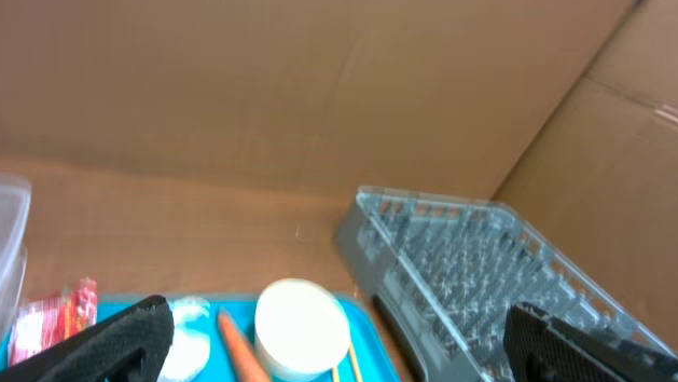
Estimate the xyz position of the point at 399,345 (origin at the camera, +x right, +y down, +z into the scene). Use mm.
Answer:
(90, 231, 521)

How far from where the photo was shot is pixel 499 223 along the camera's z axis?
3.001 ft

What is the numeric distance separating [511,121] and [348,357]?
74.7cm

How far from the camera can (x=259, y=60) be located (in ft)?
1.934

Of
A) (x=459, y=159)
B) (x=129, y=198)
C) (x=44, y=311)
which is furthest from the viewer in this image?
(x=459, y=159)

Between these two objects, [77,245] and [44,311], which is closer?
[44,311]

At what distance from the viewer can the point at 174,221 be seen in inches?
21.81

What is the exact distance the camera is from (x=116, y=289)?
1.379 feet

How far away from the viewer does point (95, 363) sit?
2.62 inches

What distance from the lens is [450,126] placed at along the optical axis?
0.841m

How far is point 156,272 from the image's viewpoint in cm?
46.3

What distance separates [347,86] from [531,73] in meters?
0.485

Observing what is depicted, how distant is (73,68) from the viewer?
1.639ft

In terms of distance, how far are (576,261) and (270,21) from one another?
0.895m

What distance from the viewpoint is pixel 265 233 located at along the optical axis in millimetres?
616

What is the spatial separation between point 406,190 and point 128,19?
2.241 ft

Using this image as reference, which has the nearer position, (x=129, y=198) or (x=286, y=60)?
(x=129, y=198)

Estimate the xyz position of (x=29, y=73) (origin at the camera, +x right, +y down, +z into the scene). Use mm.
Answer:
(-432, -163, 485)

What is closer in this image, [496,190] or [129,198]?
[129,198]

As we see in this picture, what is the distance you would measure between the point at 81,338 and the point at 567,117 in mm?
1071

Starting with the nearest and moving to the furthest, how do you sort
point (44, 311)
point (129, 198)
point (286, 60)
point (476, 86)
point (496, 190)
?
1. point (44, 311)
2. point (129, 198)
3. point (286, 60)
4. point (476, 86)
5. point (496, 190)

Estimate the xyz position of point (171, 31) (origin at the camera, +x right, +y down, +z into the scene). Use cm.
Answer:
(-24.9, -23.7, 51.7)

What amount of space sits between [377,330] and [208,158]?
0.428 meters
